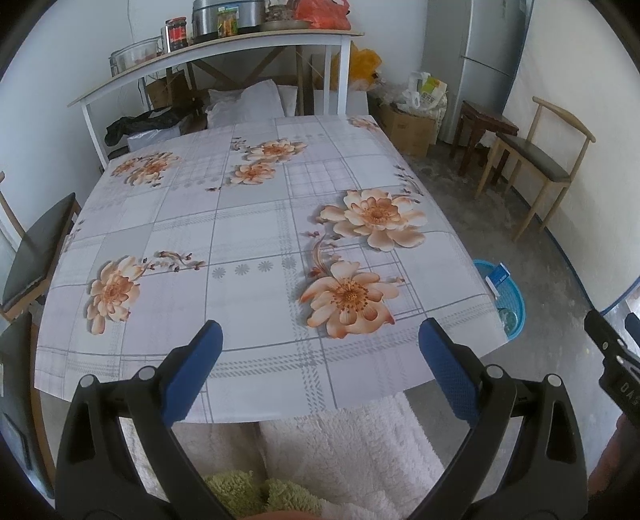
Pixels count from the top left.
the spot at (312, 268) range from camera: 9.7 inches
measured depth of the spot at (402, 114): 49.2 inches
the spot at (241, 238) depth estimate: 10.7 inches
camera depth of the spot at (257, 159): 15.7 inches
